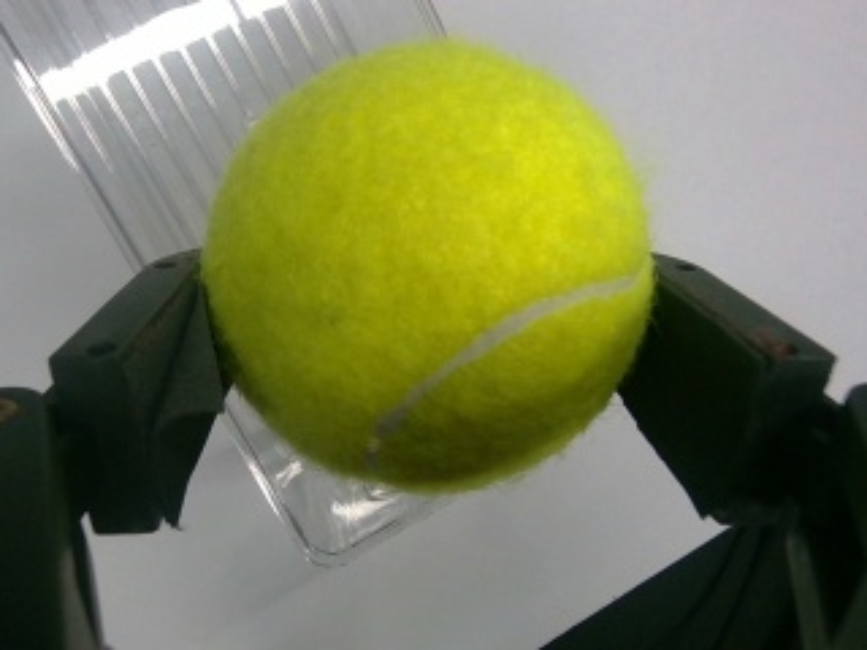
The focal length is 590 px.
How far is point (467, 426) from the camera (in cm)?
6.6
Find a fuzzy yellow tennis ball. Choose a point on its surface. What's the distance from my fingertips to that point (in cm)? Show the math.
Where the fingertips would meet: pixel (419, 299), depth ~ 10.8 cm
Fuzzy yellow tennis ball: pixel (426, 266), depth ~ 5.8 cm
Ahead = object depth - fingertip depth = 5.8 - 10.8 = -5.0 cm
Right of the fingertips ~ -0.1 cm
Down from the fingertips ~ -0.1 cm
Straight-line distance = sqrt(ahead**2 + right**2 + down**2) = sqrt((-5.0)**2 + (-0.1)**2 + (-0.1)**2) = 5.0 cm
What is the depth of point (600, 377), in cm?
7.0
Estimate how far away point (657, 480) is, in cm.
26.6
